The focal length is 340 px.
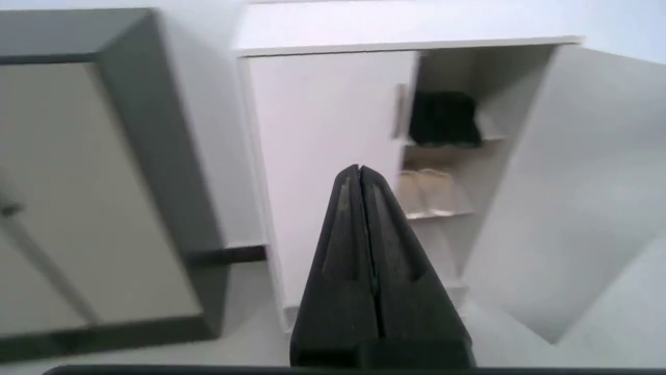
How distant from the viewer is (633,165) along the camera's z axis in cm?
53.2

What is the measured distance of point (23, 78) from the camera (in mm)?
456

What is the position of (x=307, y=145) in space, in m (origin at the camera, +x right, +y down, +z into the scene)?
(-0.041, -0.084, 0.575)

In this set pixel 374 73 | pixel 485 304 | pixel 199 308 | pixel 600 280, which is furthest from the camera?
pixel 485 304

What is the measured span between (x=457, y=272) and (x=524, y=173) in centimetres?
37.1

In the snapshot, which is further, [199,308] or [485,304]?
[485,304]

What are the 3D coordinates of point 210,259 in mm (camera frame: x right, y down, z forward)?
(-328, 177, 918)

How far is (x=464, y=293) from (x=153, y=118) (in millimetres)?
850

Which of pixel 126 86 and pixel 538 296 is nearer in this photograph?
pixel 126 86

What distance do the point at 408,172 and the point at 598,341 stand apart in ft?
2.577

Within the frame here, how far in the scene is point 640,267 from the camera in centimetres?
116.4

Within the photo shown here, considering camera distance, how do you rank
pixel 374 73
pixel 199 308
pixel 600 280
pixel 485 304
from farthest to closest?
pixel 485 304, pixel 199 308, pixel 600 280, pixel 374 73

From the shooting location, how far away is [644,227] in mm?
558

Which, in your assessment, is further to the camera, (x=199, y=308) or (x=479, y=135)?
(x=199, y=308)

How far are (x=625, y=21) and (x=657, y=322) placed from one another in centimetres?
90.7

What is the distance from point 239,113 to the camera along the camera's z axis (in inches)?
31.85

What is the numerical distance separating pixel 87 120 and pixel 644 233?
90.7cm

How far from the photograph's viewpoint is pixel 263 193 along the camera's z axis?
24.39 inches

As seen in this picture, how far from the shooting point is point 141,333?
0.896 m

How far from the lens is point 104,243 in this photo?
0.658 meters

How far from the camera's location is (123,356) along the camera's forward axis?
89.4cm

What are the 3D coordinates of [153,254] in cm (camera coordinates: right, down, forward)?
(-36.7, 12.3, 69.4)

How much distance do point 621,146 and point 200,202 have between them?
0.874 meters
